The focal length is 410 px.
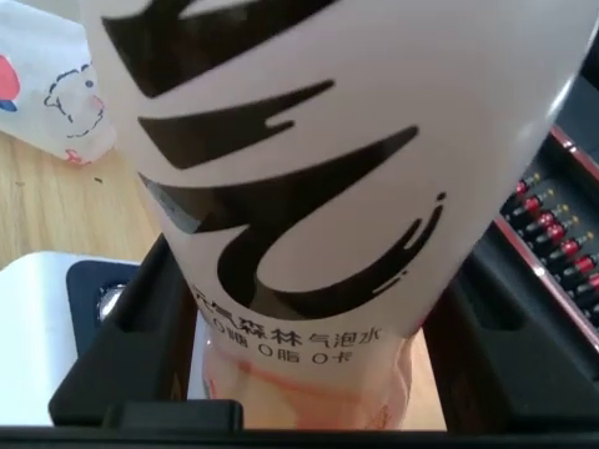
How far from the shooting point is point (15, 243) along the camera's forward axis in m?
0.20

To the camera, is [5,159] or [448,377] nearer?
[448,377]

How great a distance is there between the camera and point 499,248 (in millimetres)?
1989

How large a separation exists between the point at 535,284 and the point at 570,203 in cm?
38.7

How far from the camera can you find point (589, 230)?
1776mm

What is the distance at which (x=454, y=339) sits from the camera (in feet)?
0.29

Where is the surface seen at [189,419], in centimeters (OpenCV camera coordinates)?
(-1.6, 2.9, 5.9)

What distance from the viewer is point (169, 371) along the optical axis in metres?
0.07

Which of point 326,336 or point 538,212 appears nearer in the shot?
point 326,336

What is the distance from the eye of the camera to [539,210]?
1848 mm

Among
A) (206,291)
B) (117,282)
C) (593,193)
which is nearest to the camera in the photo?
(206,291)

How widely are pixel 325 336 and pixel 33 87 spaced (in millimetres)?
224

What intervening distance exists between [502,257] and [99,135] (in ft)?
6.68

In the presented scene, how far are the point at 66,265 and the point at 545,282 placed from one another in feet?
6.48

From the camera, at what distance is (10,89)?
8.07 inches

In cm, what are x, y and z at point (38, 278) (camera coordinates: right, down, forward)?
(-9.3, 1.9, 13.8)

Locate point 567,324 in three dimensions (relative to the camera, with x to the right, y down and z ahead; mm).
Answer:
(1103, 416, 1734)

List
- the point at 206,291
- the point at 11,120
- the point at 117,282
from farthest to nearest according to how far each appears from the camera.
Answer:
the point at 11,120 → the point at 117,282 → the point at 206,291

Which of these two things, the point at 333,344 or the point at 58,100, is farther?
the point at 58,100

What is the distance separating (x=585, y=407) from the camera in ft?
0.22

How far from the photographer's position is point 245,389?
93 mm

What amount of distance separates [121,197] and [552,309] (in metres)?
1.96

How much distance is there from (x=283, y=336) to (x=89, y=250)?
20.1 cm
